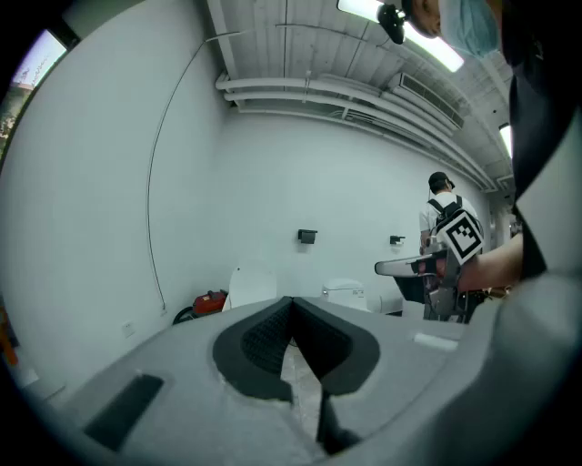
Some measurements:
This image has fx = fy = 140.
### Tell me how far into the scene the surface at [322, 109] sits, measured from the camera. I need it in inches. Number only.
58.3

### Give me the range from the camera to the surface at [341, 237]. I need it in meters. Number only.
1.469

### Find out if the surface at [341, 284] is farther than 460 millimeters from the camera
Yes.

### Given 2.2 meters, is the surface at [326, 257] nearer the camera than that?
Yes.

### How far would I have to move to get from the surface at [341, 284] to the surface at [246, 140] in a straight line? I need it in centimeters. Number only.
188.4

